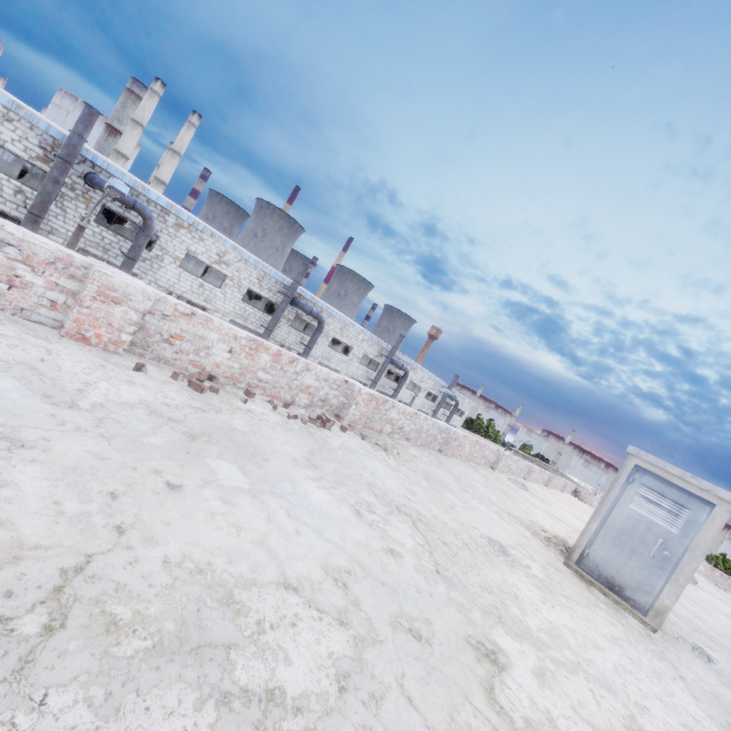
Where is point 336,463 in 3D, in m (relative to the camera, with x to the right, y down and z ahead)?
(-0.38, 1.27, 4.75)

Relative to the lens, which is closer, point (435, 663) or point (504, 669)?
point (435, 663)

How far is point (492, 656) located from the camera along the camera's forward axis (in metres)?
2.64

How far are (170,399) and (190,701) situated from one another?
2948 mm

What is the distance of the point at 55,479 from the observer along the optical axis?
1977mm

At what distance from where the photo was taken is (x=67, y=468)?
210cm

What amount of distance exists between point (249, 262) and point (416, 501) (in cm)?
2327

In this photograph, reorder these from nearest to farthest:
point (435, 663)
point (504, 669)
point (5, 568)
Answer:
1. point (5, 568)
2. point (435, 663)
3. point (504, 669)

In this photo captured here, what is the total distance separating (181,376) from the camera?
440cm

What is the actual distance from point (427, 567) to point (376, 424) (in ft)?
15.7

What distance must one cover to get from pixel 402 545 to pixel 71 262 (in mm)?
4369

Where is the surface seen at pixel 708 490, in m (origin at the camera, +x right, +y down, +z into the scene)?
(5.09, 1.86, 5.42)

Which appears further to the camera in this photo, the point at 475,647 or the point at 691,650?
the point at 691,650

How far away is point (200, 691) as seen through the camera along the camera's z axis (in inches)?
54.9

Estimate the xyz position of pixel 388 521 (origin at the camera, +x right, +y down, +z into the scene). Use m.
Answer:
(0.25, 1.67, 3.90)

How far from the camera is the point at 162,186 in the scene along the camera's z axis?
70.5m

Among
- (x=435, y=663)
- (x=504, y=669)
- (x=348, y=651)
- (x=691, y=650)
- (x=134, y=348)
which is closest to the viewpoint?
(x=348, y=651)

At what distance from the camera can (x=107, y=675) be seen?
4.21ft

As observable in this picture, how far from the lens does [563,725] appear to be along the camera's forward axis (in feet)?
7.70

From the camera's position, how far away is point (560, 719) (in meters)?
2.39

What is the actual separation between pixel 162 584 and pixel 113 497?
65cm

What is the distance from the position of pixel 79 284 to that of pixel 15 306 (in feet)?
1.86

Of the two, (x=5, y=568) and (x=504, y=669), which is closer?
(x=5, y=568)
